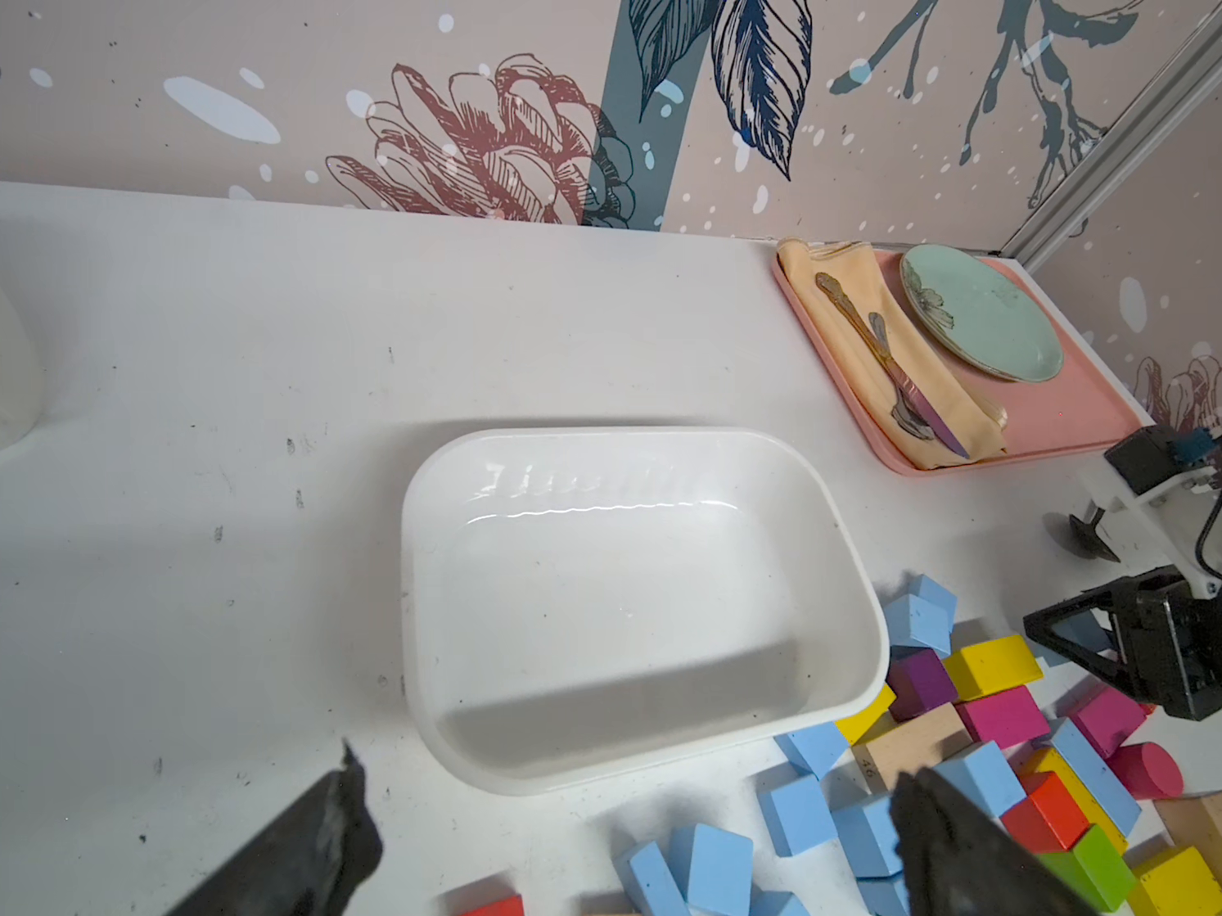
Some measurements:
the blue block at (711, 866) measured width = 4 centimetres
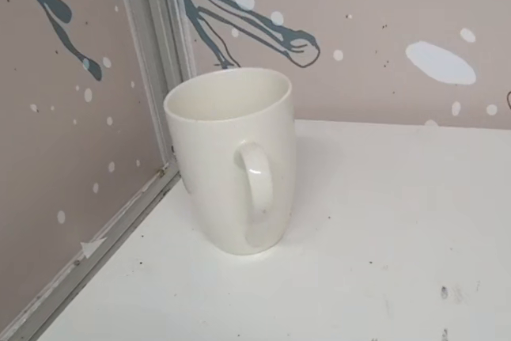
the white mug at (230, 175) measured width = 7 centimetres
